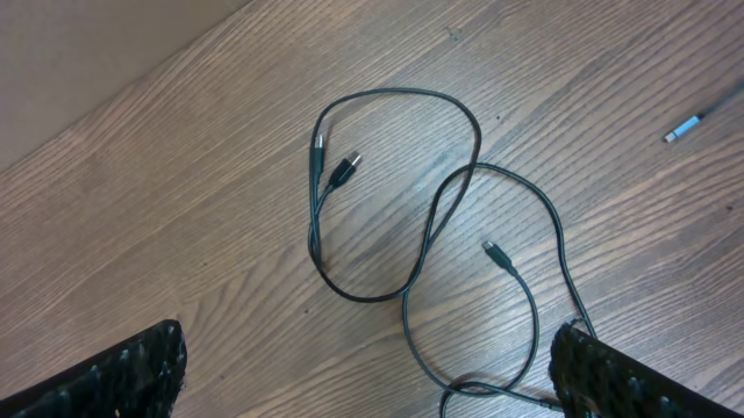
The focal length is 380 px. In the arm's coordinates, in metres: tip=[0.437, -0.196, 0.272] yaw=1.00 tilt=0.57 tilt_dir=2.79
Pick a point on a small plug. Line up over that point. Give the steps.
Small plug: at (344, 170)
Where the gripper would land: (410, 271)
Gap right in the image ≈ -0.065 m
Gap up in the image ≈ 0.099 m
Image right, in the arm's axes = (cos(yaw), sin(yaw)) = (cos(1.00), sin(1.00)) = (0.540, 0.841)
Image up, in the arm's axes = (-sin(yaw), cos(yaw)) = (-0.841, 0.540)
Move = gap right × image right + gap up × image up = -0.065 × (0.540, 0.841) + 0.099 × (-0.841, 0.540) = (-0.118, -0.001) m
Goal = tip + move = (0.437, -0.196) + (-0.118, -0.001) = (0.319, -0.197) m
Length of the move = √((-0.118)² + (-0.001)²) = 0.118 m
Already lined up (within 0.02 m)? 0.118 ≥ 0.02, so no
